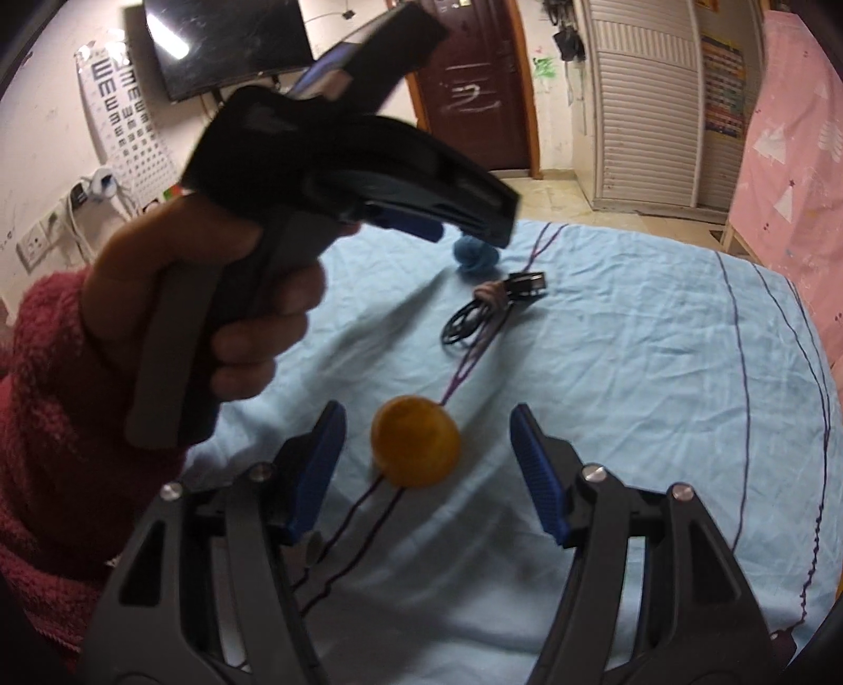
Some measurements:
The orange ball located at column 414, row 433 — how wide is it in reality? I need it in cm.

3.8 cm.

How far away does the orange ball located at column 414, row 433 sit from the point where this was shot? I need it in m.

0.123 m.

